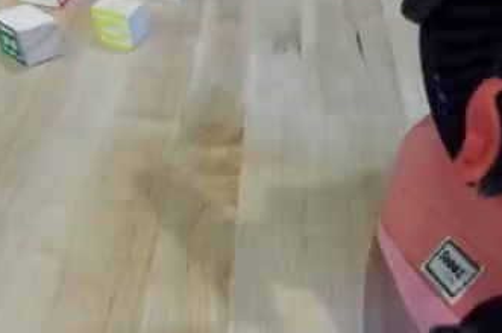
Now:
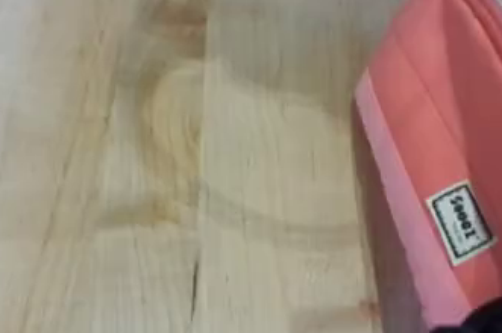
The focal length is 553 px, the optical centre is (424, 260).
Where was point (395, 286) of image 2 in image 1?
out of view
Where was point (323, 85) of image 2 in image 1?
[341, 222]
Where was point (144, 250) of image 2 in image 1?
out of view
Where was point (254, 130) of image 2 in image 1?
[279, 265]
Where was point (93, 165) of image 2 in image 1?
[135, 302]
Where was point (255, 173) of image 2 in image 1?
[279, 304]
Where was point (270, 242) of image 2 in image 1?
out of view
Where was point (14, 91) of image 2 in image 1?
[71, 239]
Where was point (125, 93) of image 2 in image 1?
[166, 236]
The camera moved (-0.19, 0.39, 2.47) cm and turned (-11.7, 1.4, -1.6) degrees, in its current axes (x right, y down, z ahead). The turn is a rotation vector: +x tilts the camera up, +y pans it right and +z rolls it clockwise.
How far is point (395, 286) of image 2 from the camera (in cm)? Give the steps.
In image 1: out of view, so can't triangulate
Depth by eye ≈ 29.4 cm
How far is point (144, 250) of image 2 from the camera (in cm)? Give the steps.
In image 1: out of view, so can't triangulate
Depth by eye ≈ 26.7 cm
